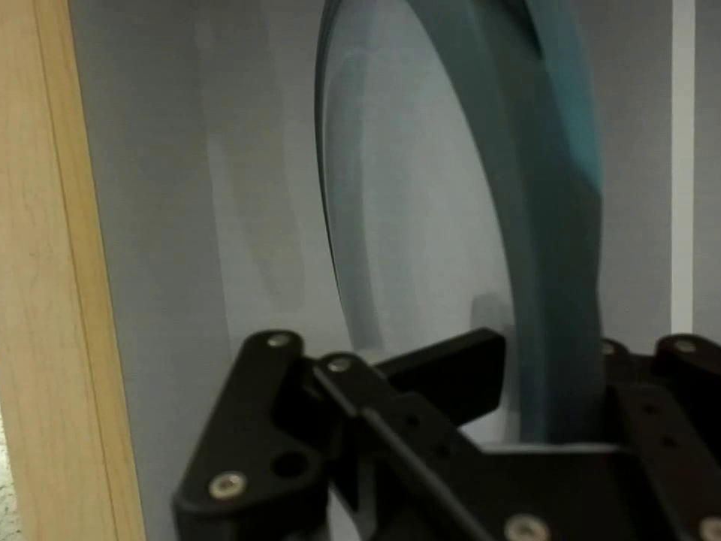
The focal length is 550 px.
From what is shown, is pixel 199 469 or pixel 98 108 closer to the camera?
pixel 199 469

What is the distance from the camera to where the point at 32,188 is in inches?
11.89

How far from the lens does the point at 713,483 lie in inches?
2.90

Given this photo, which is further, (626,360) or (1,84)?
(1,84)

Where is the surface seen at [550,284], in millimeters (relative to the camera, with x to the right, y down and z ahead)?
(37, 3, 104)

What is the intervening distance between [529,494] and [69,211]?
297 mm

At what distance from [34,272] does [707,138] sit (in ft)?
2.08

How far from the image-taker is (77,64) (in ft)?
0.98

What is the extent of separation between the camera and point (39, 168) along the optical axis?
0.987ft

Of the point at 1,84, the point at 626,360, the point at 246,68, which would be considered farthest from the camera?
the point at 246,68

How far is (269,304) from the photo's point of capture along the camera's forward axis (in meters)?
0.58

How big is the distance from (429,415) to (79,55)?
29.3 cm

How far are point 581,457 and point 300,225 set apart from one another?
0.49 m

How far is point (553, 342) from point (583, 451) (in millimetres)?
21

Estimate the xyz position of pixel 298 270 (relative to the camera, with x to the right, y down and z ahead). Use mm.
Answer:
(-63, 0, 573)

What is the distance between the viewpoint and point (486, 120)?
10.4 centimetres

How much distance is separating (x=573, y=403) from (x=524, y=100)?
58mm

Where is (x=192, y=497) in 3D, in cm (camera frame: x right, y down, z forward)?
(-2.5, 3.3, 8.3)

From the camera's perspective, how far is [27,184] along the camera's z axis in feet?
0.99

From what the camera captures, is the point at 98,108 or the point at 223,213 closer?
the point at 98,108

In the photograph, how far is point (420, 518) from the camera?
81mm

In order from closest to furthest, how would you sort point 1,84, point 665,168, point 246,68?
point 1,84 < point 665,168 < point 246,68

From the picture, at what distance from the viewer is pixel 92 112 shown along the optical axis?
1.011 ft
